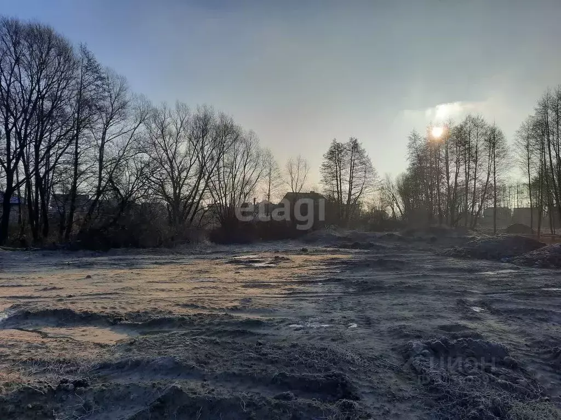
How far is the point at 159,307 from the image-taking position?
7.57m

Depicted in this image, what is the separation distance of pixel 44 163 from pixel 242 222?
1683cm

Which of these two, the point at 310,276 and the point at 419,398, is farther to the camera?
the point at 310,276

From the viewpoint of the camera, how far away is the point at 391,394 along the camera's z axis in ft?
12.9

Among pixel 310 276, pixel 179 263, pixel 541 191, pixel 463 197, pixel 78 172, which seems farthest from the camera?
pixel 463 197

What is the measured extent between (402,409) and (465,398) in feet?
2.25

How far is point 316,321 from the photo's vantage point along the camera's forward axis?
6582mm

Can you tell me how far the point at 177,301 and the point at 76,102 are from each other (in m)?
23.9

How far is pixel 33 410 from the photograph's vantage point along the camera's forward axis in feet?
11.9

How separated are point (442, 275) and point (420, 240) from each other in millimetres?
18004

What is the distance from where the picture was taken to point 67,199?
2725 cm

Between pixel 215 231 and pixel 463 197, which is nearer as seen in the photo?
pixel 215 231

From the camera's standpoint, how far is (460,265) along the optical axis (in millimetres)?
14547

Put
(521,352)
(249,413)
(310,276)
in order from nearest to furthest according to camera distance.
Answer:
1. (249,413)
2. (521,352)
3. (310,276)

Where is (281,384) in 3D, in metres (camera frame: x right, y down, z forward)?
(0.01, 1.97, 4.07)

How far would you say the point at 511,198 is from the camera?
79562mm

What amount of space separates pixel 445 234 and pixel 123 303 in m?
31.7

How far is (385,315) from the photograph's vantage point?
7012mm

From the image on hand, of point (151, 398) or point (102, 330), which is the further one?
point (102, 330)

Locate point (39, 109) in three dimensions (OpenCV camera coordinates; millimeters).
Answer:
(-16614, -6937, 24953)

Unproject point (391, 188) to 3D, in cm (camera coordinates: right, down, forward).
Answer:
(2052, -390, 6688)

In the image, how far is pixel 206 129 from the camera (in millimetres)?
39438

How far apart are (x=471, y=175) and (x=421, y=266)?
3200cm
